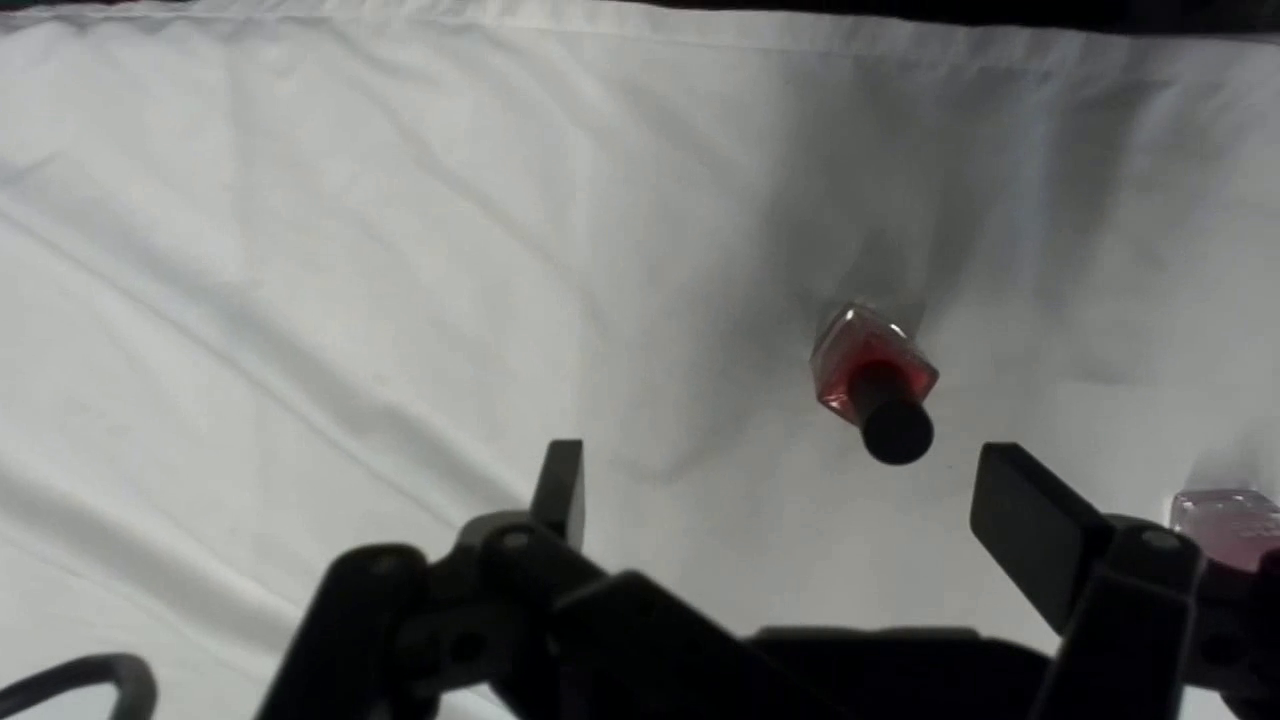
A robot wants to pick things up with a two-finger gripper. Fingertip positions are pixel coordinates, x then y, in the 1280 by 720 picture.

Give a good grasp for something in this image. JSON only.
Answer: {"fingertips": [[802, 421], [953, 361]]}

